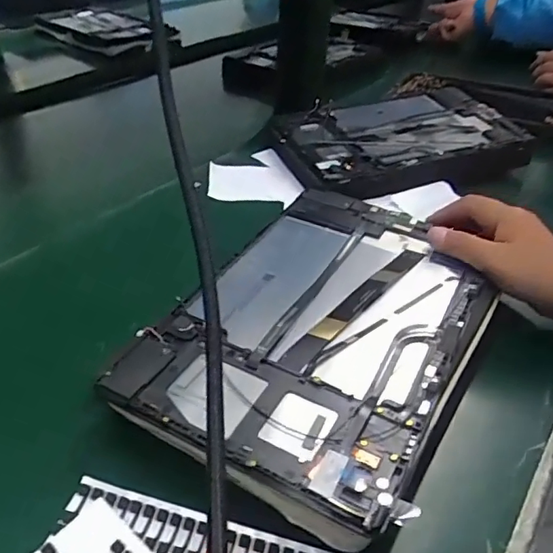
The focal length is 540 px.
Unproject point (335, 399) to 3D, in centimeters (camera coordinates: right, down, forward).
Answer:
(2.9, 6.0, 26.3)

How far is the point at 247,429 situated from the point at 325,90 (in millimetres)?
716

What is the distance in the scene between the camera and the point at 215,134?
964 mm

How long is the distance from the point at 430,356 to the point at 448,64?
832mm

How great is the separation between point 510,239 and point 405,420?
0.155 m

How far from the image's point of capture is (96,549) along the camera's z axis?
23.7 cm

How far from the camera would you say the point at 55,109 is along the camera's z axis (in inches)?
28.61

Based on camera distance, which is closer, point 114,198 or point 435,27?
point 114,198

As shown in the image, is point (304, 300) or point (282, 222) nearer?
point (304, 300)

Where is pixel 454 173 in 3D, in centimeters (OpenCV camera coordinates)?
(17.8, -10.3, 54.1)

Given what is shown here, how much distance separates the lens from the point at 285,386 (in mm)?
270

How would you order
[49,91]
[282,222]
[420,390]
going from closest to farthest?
1. [420,390]
2. [282,222]
3. [49,91]

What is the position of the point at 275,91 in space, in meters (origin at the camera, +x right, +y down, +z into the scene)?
(-0.002, -0.287, 0.837)

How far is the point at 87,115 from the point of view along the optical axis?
73.7 centimetres

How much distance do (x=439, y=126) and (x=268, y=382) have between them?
42.1 centimetres

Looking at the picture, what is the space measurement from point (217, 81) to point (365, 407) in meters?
0.717

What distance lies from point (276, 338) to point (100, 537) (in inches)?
4.94

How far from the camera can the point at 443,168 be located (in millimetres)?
533

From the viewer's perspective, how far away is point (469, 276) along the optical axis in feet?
1.139

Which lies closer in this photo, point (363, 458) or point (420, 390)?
point (363, 458)

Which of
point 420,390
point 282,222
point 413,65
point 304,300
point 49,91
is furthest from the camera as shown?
point 413,65

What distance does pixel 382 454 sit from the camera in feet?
0.786

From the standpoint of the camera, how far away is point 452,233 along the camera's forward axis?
35.7 cm
